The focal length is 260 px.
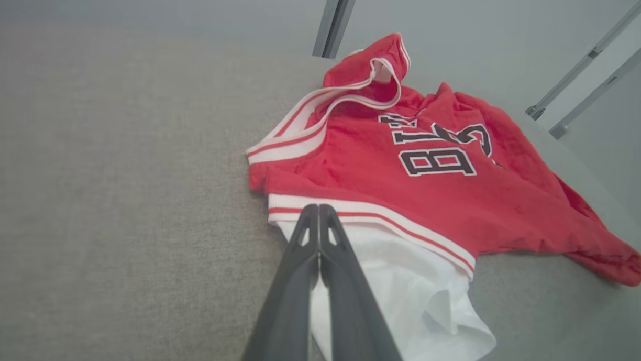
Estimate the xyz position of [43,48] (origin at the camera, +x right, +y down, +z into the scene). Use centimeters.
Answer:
(-24.0, -11.5, 21.4)

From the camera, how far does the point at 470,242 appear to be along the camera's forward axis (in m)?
0.188

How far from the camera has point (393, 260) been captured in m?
0.159

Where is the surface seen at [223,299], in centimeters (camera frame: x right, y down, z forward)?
(-5.3, 6.5, 13.5)

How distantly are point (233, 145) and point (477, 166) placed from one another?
21.4 centimetres

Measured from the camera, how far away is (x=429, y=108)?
28.0cm

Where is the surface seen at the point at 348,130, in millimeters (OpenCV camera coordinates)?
(26, -46, 240)

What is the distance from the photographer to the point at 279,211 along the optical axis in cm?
15.1

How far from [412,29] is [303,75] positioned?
1.784ft

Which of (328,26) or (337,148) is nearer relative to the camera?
(337,148)

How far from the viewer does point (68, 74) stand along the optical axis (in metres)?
0.200

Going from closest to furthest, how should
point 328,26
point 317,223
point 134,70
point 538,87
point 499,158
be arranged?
1. point 317,223
2. point 134,70
3. point 499,158
4. point 328,26
5. point 538,87

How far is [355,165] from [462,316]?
13.0cm

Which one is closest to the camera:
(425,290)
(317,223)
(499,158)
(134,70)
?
(317,223)

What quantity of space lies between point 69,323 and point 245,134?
15.5 centimetres

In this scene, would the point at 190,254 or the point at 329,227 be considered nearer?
the point at 329,227

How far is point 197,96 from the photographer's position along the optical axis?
227mm

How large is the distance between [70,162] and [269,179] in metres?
0.123

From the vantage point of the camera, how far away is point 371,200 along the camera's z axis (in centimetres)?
17.5

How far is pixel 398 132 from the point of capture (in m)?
0.238

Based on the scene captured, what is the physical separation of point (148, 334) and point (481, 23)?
3.144ft

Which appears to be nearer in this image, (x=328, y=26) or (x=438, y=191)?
(x=438, y=191)

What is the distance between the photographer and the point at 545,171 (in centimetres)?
27.5
